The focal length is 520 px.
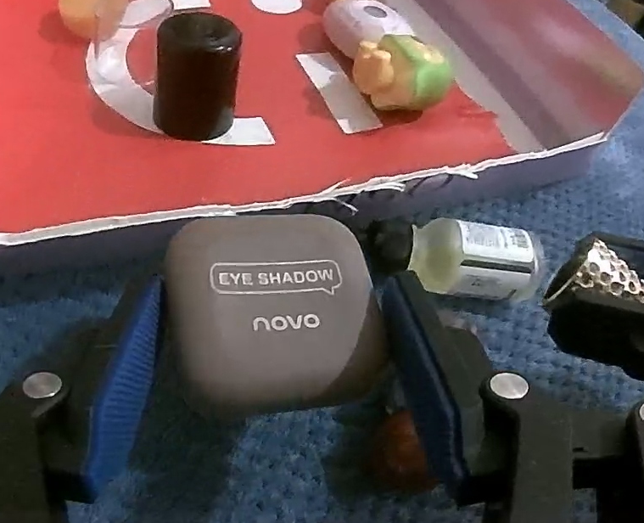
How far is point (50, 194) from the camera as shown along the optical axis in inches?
6.93

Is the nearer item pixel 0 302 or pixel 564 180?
pixel 0 302

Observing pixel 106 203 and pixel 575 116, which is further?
pixel 575 116

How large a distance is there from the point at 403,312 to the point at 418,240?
3.20 inches

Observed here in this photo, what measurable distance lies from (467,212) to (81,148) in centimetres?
16.7

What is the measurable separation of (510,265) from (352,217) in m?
0.061

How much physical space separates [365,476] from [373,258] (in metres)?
0.076

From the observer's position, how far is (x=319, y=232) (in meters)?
0.126

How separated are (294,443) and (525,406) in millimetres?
92

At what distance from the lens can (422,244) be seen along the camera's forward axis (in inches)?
7.32

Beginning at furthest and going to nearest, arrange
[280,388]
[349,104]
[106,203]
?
[349,104] → [106,203] → [280,388]

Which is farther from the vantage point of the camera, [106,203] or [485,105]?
[485,105]

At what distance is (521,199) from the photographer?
9.46 inches

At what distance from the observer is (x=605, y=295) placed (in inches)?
4.76

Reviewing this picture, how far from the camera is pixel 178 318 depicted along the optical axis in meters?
0.110

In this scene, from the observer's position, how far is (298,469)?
15.0 cm

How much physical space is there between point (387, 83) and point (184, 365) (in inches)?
6.64

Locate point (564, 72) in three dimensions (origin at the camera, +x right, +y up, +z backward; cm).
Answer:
(13.9, 9.8, -25.8)

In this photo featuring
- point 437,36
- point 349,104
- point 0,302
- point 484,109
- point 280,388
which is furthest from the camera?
point 437,36

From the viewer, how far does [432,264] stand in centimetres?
18.4

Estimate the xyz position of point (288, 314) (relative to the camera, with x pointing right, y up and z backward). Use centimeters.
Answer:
(-0.7, -1.2, -11.3)

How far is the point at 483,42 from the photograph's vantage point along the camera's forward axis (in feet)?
1.019

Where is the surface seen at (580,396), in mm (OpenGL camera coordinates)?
(101, -57, -185)
